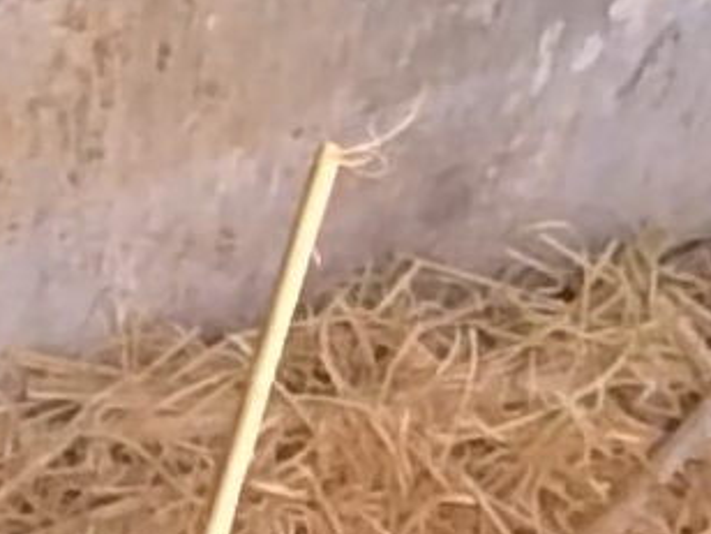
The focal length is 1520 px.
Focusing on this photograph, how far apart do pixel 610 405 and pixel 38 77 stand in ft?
1.65

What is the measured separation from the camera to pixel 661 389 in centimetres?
115.2

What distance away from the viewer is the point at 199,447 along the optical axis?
0.99 m

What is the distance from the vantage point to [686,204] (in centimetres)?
132.2

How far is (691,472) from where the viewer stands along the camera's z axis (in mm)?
1105

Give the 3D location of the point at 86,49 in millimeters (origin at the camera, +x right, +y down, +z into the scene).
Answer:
(-147, -119, 817)

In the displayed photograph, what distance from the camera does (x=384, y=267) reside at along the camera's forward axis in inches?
43.78

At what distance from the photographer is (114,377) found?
1.00m

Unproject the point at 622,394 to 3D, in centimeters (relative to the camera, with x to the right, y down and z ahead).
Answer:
(18.9, 8.9, 113.9)

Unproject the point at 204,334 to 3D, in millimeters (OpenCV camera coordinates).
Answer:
(-102, 45, 1022)

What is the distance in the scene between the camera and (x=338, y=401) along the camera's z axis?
1.01m

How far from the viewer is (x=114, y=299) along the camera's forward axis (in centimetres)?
98.2

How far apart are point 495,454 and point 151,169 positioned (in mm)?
309

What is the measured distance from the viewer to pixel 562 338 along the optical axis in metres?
1.14
